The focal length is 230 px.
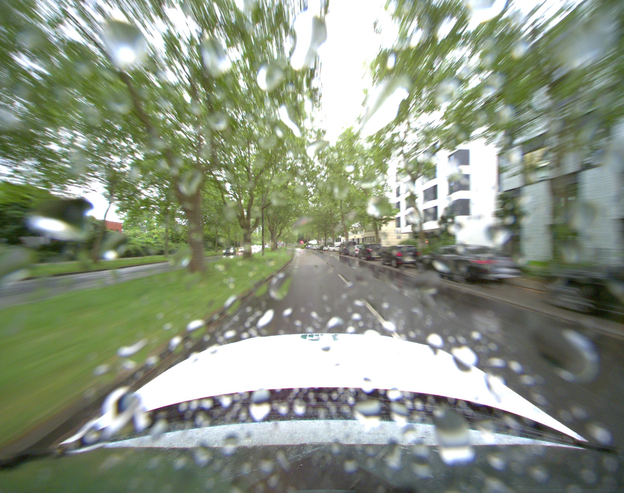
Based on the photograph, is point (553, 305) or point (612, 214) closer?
point (553, 305)

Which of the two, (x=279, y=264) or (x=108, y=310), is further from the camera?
(x=279, y=264)

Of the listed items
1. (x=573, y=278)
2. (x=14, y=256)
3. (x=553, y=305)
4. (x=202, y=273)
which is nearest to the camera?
(x=573, y=278)

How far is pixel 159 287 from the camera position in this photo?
6.85m

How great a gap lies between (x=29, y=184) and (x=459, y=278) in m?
27.8

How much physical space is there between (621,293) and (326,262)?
17.0 m

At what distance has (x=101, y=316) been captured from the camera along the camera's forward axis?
4087mm

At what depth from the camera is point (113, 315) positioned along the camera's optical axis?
429cm

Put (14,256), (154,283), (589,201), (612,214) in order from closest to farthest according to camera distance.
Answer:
(154,283) < (612,214) < (589,201) < (14,256)

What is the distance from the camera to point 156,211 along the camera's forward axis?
102 feet

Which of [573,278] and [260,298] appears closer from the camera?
[573,278]

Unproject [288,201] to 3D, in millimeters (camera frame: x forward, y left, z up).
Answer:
(33743, 4054, 6289)

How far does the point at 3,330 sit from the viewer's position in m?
3.81

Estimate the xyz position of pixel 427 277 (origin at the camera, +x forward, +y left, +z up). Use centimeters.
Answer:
(1034, -494, -140)

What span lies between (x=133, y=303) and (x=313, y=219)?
177 ft

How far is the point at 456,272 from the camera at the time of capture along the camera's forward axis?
29.4ft

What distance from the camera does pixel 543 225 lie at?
18.7m

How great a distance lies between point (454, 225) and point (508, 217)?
12.0 metres

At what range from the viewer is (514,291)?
709 centimetres

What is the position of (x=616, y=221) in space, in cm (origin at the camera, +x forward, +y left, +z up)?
(1435, -1847, 141)

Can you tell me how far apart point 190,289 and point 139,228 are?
62862mm

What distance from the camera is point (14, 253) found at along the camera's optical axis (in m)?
19.4

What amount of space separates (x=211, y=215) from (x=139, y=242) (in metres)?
13.7
